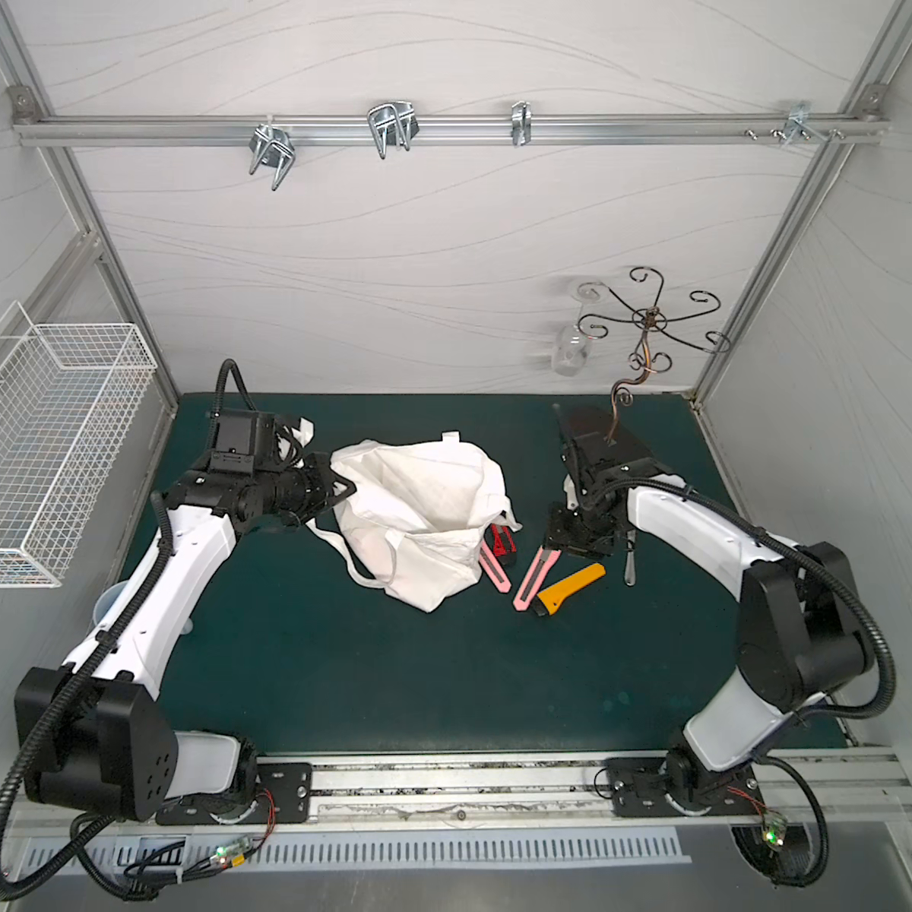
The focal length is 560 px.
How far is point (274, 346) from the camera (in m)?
1.164
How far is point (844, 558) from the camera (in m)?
0.486
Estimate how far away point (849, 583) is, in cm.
48.6
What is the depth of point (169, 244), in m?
1.002
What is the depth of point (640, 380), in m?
0.979
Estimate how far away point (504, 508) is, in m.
0.833
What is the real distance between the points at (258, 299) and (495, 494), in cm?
60.6
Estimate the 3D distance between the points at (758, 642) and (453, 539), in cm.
38.6
